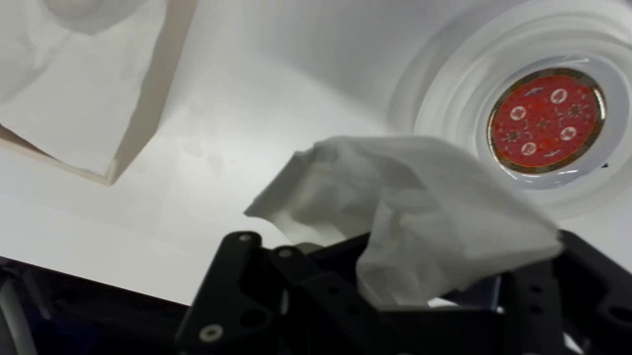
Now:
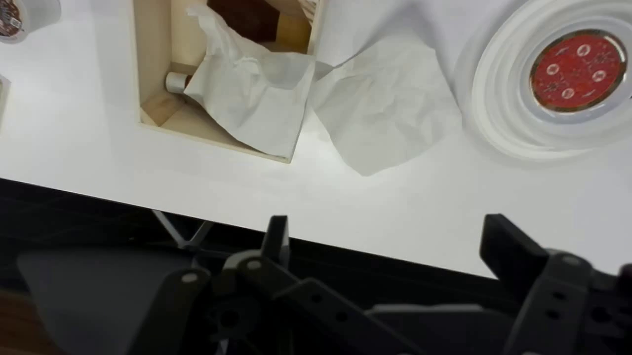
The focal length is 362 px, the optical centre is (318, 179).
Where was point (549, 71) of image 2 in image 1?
[513, 114]
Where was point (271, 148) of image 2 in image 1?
[73, 154]
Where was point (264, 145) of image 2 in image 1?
[59, 148]
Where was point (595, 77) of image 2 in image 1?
[564, 134]
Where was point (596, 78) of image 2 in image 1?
[564, 136]
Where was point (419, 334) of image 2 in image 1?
on the gripper
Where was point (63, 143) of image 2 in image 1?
out of view
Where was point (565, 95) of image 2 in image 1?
[524, 151]
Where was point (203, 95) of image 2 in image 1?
out of view
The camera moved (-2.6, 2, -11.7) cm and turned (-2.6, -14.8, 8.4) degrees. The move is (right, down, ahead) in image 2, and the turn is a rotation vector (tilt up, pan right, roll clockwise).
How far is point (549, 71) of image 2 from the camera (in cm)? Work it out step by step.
Same point in image 1: (513, 114)
Lens distortion: small
With the camera's turn undone = (513, 114) rotated by (2.6, 14.8, -8.4) degrees = (643, 40)
Disparity in x = 643 - 549 = 94 px
Pixels from centre = 643 - 318 = 325 px
Depth = (focal length × move right - pixels from centre × move ahead) / disparity = (362 × (-2.6) - 325 × (-11.7)) / 94 = (-941.2 - (-3802.5)) / 94 = 2861.3 / 94 = 30.4 cm
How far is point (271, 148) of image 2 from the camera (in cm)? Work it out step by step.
Same point in image 1: (73, 154)
Lens distortion: small
With the camera's turn undone = (73, 154) rotated by (2.6, 14.8, -8.4) degrees = (189, 167)
Disparity in x = 189 - 271 = -82 px
Pixels from centre = 189 - 318 = -129 px
Depth = (focal length × move right - pixels from centre × move ahead) / disparity = (362 × (-2.6) - (-129) × (-11.7)) / (-82) = (-941.2 - 1509.3) / (-82) = -2450.5 / (-82) = 29.9 cm
